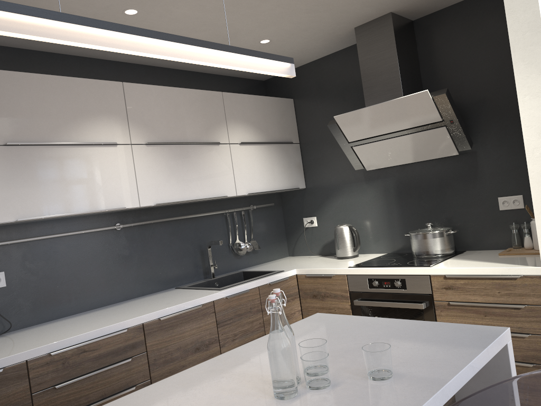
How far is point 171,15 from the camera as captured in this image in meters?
2.67

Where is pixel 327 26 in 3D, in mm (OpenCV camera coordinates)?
(388, -1202, 3197)

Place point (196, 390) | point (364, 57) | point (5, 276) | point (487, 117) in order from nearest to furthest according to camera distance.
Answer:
point (196, 390) → point (5, 276) → point (487, 117) → point (364, 57)

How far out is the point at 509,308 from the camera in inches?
97.8

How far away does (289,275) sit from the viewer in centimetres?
345

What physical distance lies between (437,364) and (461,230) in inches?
83.3

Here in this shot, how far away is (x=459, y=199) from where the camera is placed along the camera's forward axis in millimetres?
3212

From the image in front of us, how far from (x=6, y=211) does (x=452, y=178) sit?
2745 millimetres

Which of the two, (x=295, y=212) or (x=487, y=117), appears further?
(x=295, y=212)

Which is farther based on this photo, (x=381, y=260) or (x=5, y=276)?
(x=381, y=260)

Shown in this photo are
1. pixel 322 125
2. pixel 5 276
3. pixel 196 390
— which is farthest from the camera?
pixel 322 125

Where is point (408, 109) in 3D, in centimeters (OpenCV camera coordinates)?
(89, -61, 303)

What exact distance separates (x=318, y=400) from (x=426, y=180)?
2487 mm

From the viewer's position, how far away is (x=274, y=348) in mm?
1211

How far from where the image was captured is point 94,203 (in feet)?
8.96

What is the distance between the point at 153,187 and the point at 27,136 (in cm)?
80

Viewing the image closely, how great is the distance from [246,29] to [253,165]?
3.45 ft

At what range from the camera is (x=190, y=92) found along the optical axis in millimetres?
3322

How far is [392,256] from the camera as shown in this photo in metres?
3.40

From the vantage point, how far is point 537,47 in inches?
89.8

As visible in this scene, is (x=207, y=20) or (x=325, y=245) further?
(x=325, y=245)

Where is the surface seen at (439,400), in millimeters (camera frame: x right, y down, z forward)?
(410, 478, 1134)

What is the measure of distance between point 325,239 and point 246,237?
673mm
